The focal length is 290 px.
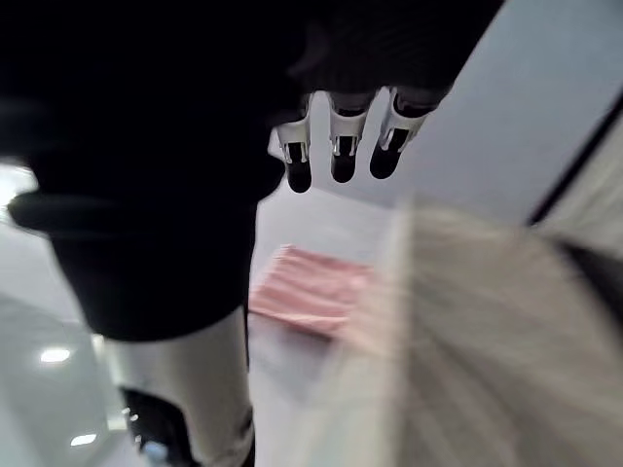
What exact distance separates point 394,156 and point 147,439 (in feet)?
0.507

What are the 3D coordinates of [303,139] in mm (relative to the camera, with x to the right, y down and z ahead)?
(0, -47, 130)

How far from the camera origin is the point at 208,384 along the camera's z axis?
6.5 centimetres

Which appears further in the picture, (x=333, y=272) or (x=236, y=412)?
(x=333, y=272)

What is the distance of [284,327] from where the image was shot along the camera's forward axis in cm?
70.2

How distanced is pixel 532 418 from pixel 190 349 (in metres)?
0.306

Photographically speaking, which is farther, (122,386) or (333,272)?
(333,272)

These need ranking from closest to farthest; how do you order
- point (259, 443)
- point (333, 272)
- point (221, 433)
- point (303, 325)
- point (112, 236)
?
1. point (112, 236)
2. point (221, 433)
3. point (259, 443)
4. point (303, 325)
5. point (333, 272)

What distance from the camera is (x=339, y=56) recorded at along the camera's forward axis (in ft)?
0.158

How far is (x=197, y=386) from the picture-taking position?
0.209 feet

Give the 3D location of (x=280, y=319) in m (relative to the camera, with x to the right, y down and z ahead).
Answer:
(-0.055, 0.180, 0.696)

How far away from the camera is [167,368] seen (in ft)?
0.197

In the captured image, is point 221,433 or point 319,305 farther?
point 319,305

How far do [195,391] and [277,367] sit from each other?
0.595 meters

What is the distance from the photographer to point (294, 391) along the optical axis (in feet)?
1.872

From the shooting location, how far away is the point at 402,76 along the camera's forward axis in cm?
5.6

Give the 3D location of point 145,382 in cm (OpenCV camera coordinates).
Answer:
(-3.3, 2.9, 6.1)

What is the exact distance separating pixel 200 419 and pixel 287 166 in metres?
0.095

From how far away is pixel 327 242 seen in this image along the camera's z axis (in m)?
1.040

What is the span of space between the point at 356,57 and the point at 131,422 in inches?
3.50

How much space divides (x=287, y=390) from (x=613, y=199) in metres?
1.200

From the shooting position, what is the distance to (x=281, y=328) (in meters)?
0.698

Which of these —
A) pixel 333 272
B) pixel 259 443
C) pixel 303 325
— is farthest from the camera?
pixel 333 272
